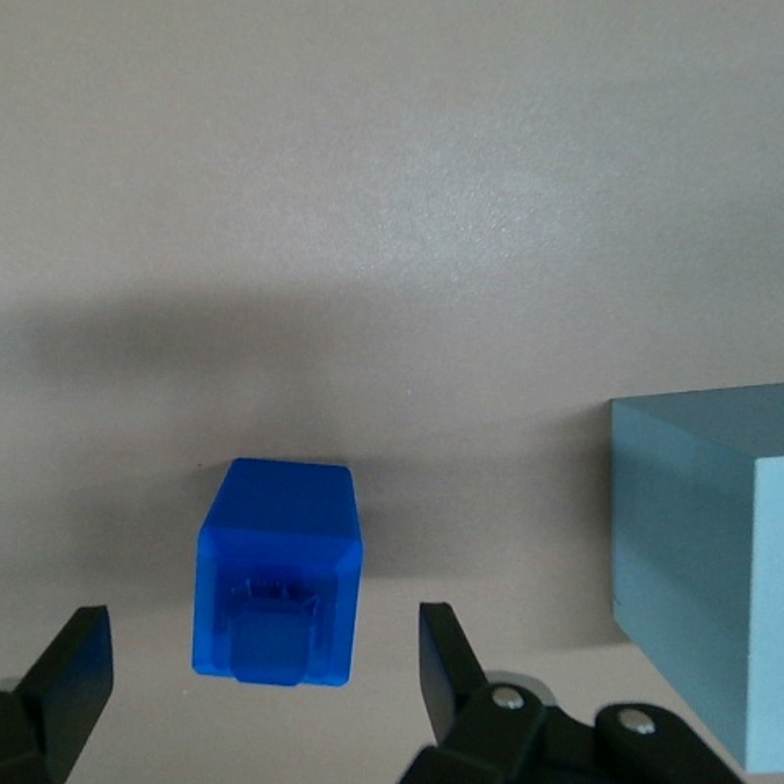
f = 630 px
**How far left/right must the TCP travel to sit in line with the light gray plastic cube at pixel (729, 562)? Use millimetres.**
right by 123

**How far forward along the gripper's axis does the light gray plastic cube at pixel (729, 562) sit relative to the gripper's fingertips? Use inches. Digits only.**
0.6

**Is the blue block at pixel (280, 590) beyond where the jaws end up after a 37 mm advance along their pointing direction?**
Nope

